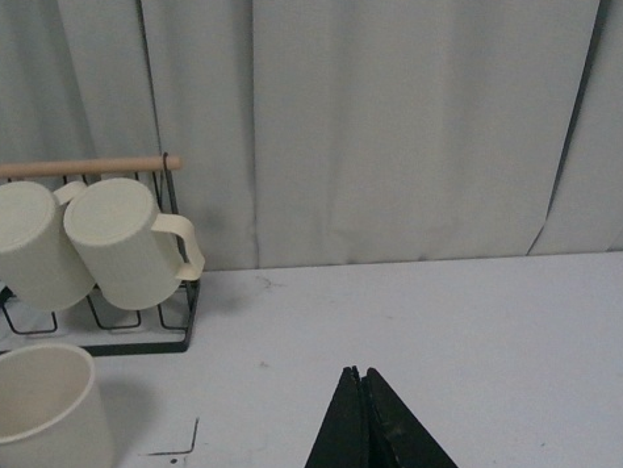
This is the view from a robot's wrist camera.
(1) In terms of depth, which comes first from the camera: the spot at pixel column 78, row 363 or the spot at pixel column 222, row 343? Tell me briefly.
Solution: It's the spot at pixel column 78, row 363.
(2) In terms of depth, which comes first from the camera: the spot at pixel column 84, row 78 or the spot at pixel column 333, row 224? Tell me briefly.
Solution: It's the spot at pixel column 84, row 78.
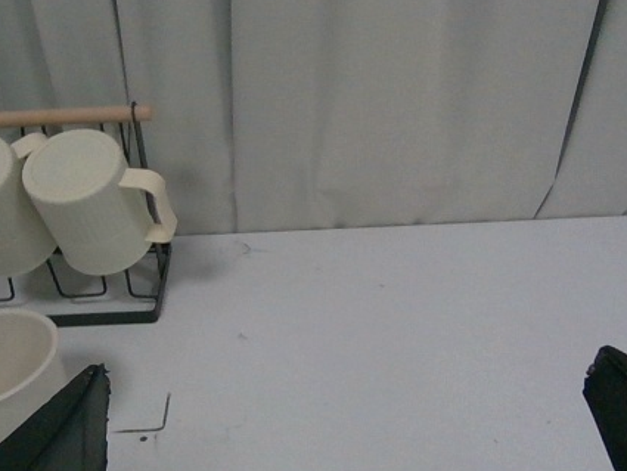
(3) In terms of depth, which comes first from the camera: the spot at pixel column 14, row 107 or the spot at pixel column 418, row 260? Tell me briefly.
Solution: It's the spot at pixel column 14, row 107.
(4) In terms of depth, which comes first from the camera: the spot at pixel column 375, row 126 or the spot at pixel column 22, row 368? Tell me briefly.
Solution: It's the spot at pixel column 22, row 368.
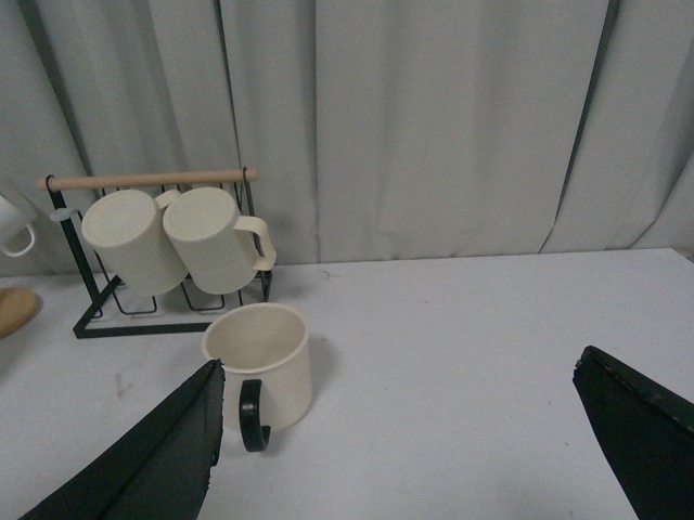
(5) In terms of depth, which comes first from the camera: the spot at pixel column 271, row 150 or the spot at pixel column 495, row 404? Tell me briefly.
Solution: It's the spot at pixel column 495, row 404.
